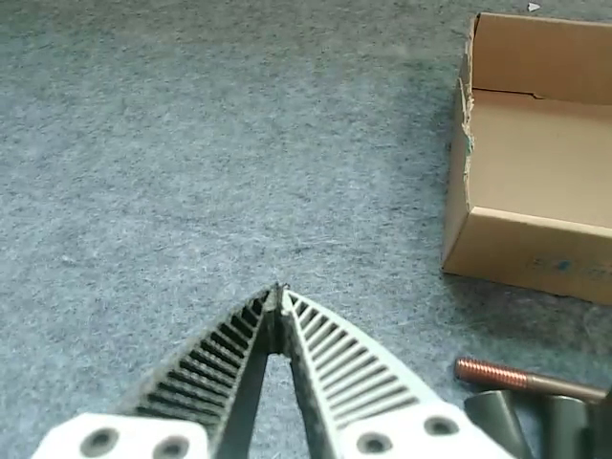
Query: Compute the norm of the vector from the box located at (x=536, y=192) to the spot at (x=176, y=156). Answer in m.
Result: 0.215 m
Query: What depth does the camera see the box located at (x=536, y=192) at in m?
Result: 0.240 m
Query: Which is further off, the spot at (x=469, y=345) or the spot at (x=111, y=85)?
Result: the spot at (x=111, y=85)
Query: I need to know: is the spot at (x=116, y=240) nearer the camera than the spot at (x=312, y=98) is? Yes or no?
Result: yes
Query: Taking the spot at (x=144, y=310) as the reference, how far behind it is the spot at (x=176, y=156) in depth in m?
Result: 0.062 m
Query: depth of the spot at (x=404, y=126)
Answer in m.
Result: 0.280 m
